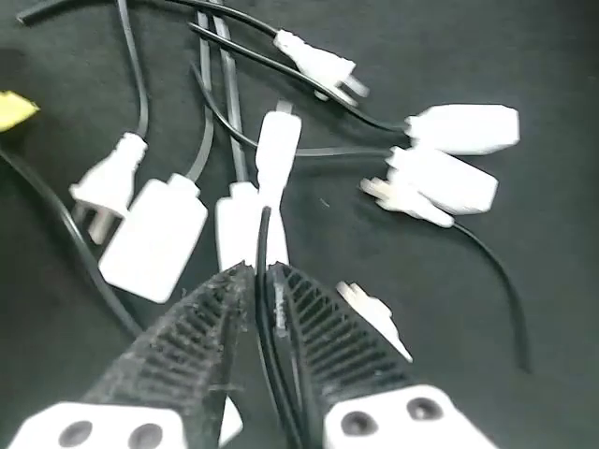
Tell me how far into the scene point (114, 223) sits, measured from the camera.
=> 21 cm
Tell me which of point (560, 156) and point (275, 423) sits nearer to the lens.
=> Point (275, 423)
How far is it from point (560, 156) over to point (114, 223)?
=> 28 cm
